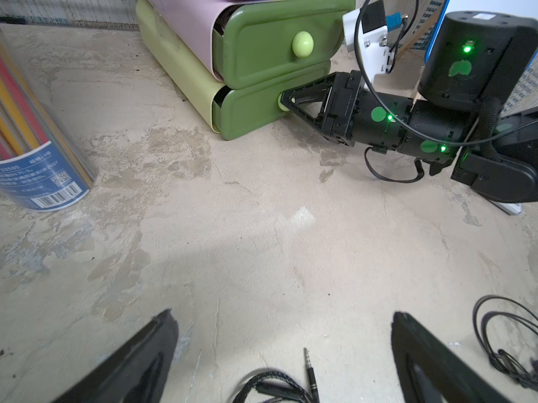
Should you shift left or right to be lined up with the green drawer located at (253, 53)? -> left
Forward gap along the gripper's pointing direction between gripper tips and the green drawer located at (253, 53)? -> approx. 20.6 cm
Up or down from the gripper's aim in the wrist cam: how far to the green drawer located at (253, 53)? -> up: 10.5 cm
